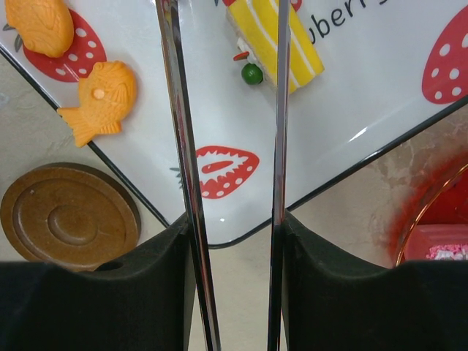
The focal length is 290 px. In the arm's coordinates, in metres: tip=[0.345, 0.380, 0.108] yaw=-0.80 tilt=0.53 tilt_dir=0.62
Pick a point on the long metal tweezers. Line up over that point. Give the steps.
Long metal tweezers: at (168, 16)
Where the gripper would land: (228, 159)
Error right in the picture: about -0.022 m
Error up in the picture: about 0.085 m
Picture right, in the arm's axes = (cos(yaw), sin(yaw)) = (cos(-0.80), sin(-0.80)) = (0.697, -0.717)
Picture up, in the arm's axes = (-sin(yaw), cos(yaw)) = (0.717, 0.697)
Move = error right * picture right + error up * picture up = -0.022 * (0.697, -0.717) + 0.085 * (0.717, 0.697) = (0.046, 0.075) m
Target = tip + move = (0.345, 0.380) + (0.046, 0.075) = (0.391, 0.455) m
Distance to move = sqrt(0.046^2 + 0.075^2) = 0.088 m
Lined up to begin with (within 0.02 m)? 0.088 >= 0.02, so no
